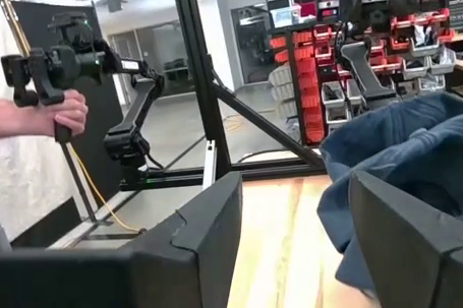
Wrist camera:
the cloth located at (458, 151) distance along gripper axis:
18.6 centimeters.
the cloth located at (458, 151) horizontal side vs hand:
Right.
